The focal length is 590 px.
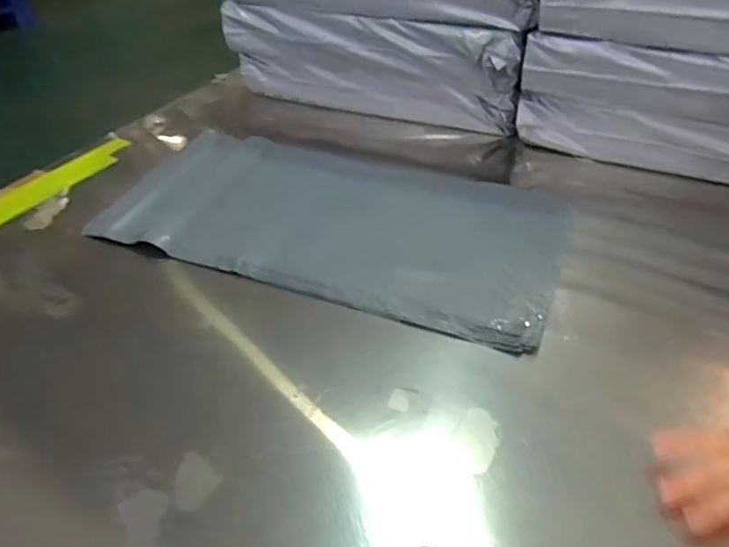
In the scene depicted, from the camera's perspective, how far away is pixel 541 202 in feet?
3.121

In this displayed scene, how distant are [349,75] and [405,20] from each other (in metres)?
0.208

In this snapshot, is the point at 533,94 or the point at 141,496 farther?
the point at 533,94

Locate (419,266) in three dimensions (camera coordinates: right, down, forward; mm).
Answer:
(81, -10, 865)

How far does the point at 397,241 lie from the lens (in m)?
0.912

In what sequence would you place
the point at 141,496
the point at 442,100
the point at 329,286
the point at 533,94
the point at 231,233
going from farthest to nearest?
the point at 442,100 → the point at 533,94 → the point at 231,233 → the point at 329,286 → the point at 141,496

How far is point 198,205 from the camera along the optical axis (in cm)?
101.5

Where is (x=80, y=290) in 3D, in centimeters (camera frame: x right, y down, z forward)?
(-42.3, 2.6, 88.1)

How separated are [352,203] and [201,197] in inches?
10.55

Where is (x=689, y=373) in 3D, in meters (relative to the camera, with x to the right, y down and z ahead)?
(0.599, 0.185, 1.085)

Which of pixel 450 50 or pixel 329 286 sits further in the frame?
pixel 450 50

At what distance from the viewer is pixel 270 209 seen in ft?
3.250

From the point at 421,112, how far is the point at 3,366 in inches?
34.38

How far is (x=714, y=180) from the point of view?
0.998m

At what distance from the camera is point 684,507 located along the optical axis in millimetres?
545

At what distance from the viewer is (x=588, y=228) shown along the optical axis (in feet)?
3.633

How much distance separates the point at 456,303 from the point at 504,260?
111 mm

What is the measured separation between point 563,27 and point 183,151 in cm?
75.0

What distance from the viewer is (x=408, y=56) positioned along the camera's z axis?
1124 millimetres

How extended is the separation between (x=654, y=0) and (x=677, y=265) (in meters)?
0.462

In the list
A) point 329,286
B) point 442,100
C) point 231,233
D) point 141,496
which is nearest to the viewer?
point 141,496

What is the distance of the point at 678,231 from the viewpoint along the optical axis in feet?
3.462

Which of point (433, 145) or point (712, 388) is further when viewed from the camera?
point (433, 145)
